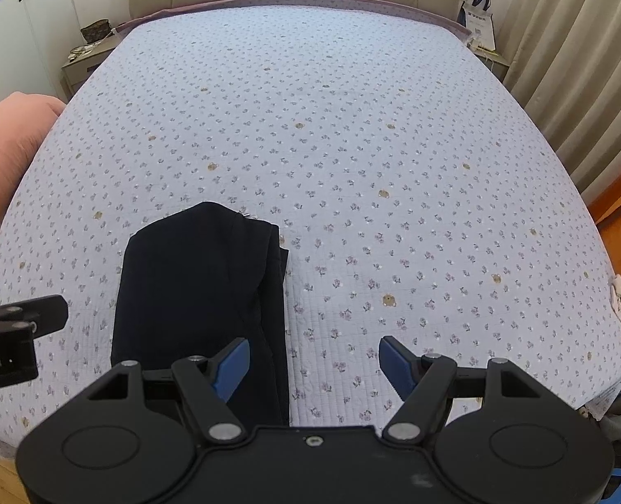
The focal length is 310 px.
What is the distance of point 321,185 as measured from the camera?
58.3 cm

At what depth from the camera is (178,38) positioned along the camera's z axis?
38.40 inches

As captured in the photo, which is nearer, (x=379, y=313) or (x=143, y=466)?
(x=143, y=466)

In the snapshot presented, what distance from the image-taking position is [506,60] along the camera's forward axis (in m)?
1.476

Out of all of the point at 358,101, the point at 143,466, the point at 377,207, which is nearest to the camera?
the point at 143,466

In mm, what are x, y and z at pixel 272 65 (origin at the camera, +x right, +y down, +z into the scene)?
(-123, -594, 832)

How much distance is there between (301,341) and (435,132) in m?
0.633

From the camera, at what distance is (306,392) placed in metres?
0.402

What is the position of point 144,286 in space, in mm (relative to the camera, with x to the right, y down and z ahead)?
(-230, 45, 376)

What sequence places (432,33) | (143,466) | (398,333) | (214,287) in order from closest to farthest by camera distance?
(143,466), (214,287), (398,333), (432,33)

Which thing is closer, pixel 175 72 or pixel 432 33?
pixel 175 72

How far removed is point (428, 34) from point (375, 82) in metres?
0.815

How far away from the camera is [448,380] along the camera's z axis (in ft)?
0.244

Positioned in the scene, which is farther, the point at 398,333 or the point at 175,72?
the point at 175,72

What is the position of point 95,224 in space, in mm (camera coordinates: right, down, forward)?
(-435, -62, 504)

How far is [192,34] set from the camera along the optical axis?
0.992 m

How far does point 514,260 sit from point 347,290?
1.246 feet

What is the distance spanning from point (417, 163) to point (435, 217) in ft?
0.505

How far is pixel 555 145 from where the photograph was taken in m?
1.210

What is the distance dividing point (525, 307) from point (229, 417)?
2.042 feet

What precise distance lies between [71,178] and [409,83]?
1.017 m

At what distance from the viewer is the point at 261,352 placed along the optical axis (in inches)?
14.47

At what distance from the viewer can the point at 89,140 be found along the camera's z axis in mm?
632
